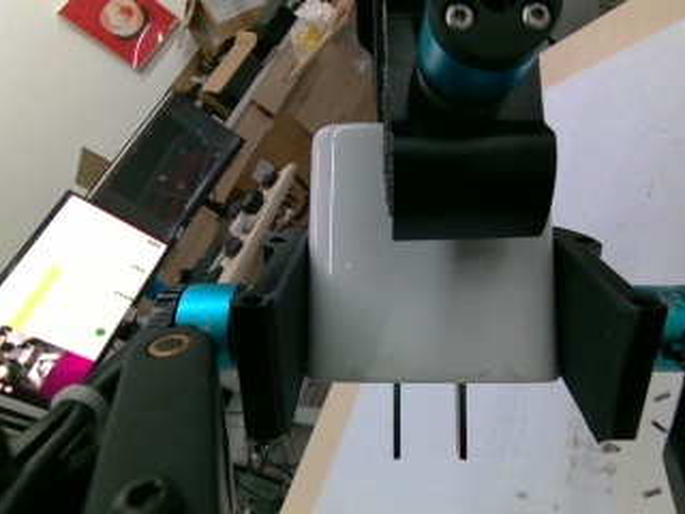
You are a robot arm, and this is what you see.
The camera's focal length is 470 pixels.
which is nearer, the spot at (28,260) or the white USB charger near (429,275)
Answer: The white USB charger near (429,275).
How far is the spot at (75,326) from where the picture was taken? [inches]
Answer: 58 inches.
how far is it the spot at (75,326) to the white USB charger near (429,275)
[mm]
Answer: 1610 millimetres.
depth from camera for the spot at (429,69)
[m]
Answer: 0.06 metres.
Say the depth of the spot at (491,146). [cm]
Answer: 6 centimetres.
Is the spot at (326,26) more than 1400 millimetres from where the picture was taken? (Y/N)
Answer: Y.
